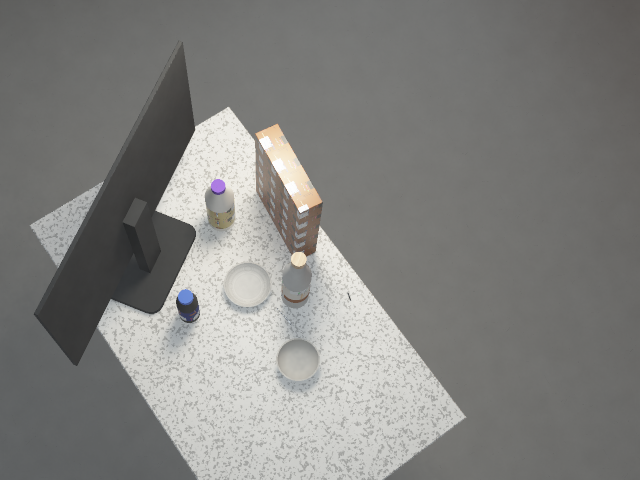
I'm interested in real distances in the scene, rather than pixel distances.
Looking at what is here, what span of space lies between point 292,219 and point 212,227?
260 mm

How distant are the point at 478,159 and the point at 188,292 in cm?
136.4

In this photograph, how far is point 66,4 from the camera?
10.211ft

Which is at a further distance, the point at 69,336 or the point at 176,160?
the point at 176,160

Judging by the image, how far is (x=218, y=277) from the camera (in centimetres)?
206.3

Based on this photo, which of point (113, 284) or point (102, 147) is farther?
point (102, 147)

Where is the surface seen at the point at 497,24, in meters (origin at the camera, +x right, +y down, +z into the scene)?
(0.594, -0.721, 3.178)

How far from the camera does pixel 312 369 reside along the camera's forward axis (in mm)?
1990

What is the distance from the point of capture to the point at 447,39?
3.15m

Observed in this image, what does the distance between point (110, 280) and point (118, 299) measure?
15.8 centimetres

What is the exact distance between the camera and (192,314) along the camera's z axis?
6.472ft

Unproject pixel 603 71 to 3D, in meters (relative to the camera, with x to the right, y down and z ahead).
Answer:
(0.935, -0.556, 3.136)

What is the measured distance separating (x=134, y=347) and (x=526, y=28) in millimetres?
1853

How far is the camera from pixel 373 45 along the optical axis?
122.91 inches

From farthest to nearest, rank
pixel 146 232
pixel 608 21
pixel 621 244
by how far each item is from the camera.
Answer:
pixel 608 21 → pixel 621 244 → pixel 146 232

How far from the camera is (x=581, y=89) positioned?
3.11m

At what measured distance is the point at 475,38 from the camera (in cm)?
315.4
